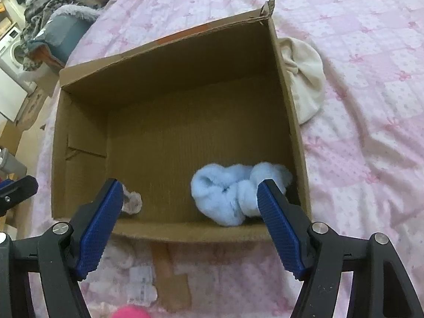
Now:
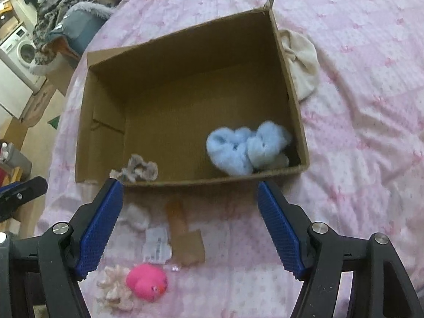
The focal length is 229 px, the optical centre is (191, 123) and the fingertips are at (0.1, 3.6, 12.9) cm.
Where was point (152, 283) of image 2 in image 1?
out of view
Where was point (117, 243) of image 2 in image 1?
[102, 277]
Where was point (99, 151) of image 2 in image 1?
[77, 181]
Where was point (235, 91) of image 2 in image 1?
[228, 113]
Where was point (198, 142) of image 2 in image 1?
[186, 173]
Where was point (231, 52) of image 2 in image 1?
[223, 67]
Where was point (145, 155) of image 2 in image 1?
[128, 184]
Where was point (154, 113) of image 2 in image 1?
[137, 135]
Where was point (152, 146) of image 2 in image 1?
[136, 174]
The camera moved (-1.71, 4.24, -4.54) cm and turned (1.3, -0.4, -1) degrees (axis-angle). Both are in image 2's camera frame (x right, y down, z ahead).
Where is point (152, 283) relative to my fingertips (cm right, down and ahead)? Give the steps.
Match in image 1: out of view, so can't triangulate
Estimated depth ≈ 20.1 cm
Right of the camera ≈ -4.3 cm
Down from the camera ≈ 17.3 cm
Offset = (right, down, depth) - fingertips = (-4.3, 17.3, 20.1) - (0.1, 3.6, 12.9) = (-4.4, 13.7, 7.2) cm
Would closing now pinch that exact spot? no
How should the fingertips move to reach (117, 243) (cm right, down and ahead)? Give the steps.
Match in image 1: (102, 277)
Lens distortion: too large to triangulate
Estimated depth ≈ 28.4 cm
Right of the camera ≈ -10.7 cm
Down from the camera ≈ 17.2 cm
Offset = (right, down, depth) - fingertips = (-10.7, 17.2, 28.4) - (0.1, 3.6, 12.9) = (-10.8, 13.6, 15.5) cm
Would closing now pinch that exact spot? no
